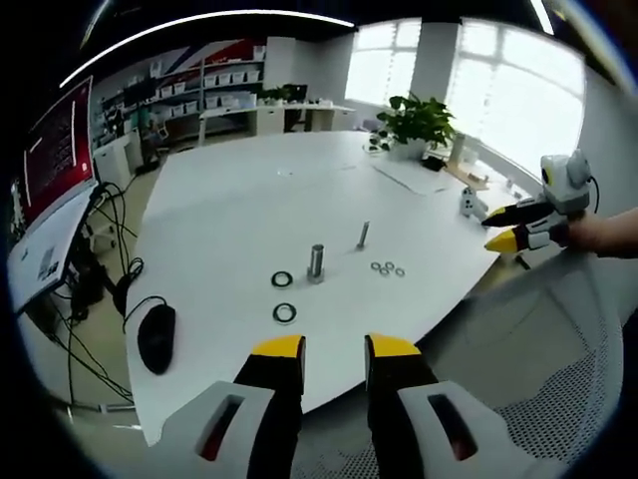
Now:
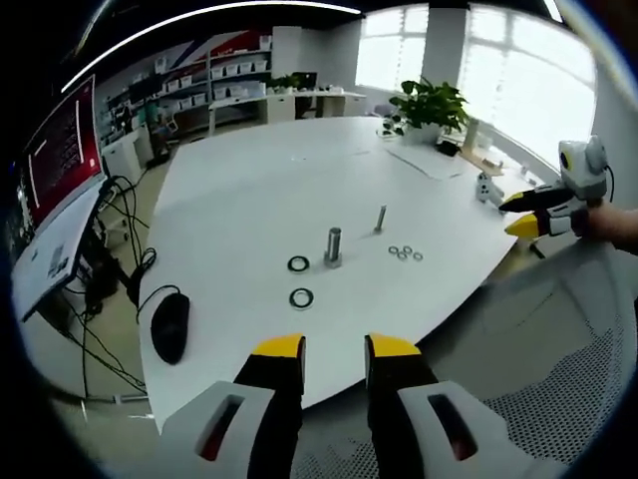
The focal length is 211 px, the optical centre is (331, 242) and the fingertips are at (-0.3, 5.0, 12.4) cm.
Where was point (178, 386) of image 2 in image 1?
[165, 396]
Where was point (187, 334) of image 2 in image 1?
[174, 345]
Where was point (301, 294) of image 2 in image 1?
[284, 308]
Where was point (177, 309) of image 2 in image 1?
[164, 321]
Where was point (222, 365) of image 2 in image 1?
[210, 376]
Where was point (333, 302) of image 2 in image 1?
[316, 317]
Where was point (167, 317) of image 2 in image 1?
[154, 328]
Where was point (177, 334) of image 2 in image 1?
[164, 345]
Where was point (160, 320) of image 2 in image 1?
[147, 331]
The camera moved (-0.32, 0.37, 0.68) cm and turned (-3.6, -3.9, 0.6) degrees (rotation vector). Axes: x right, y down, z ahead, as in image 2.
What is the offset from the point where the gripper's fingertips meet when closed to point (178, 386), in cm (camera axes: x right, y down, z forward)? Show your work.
In image 1: (165, 396)
Lens distortion: too large to triangulate
Estimated depth ≈ 17.3 cm
Right of the camera ≈ -20.3 cm
Down from the camera ≈ 19.1 cm
Offset = (right, down, depth) − fingertips = (-20.3, 19.1, 17.3) − (-0.3, 5.0, 12.4) = (-20.0, 14.1, 4.9) cm
Would closing now pinch that exact spot? no
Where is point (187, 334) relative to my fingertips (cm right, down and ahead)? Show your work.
In image 1: (174, 345)
Lens distortion: too large to triangulate
Estimated depth ≈ 23.0 cm
Right of the camera ≈ -20.7 cm
Down from the camera ≈ 13.2 cm
Offset = (right, down, depth) − fingertips = (-20.7, 13.2, 23.0) − (-0.3, 5.0, 12.4) = (-20.4, 8.2, 10.6) cm
Would closing now pinch that exact spot? no
